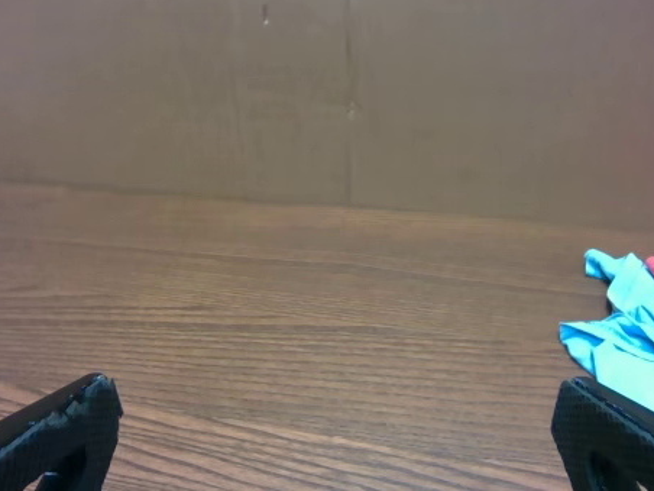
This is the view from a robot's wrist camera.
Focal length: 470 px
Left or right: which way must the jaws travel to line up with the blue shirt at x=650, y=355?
Right
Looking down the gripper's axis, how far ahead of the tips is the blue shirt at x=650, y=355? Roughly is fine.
0.22 m
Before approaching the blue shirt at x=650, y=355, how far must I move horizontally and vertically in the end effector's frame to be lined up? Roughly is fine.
0.24 m right, then 0.17 m down
